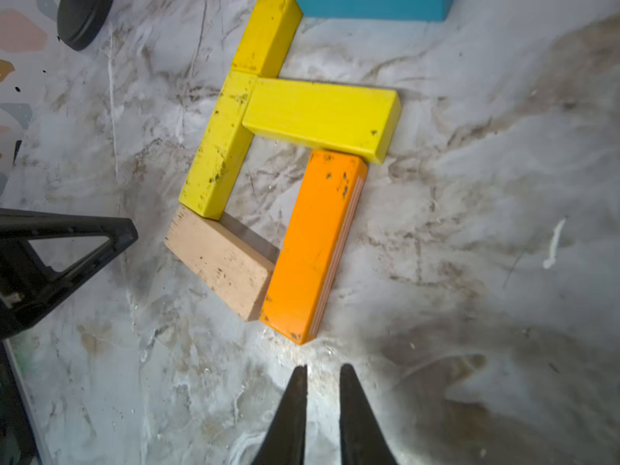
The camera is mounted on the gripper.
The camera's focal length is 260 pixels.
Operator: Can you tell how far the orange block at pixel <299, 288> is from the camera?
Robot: Maybe 126 mm.
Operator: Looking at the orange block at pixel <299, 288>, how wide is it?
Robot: It measures about 30 mm.
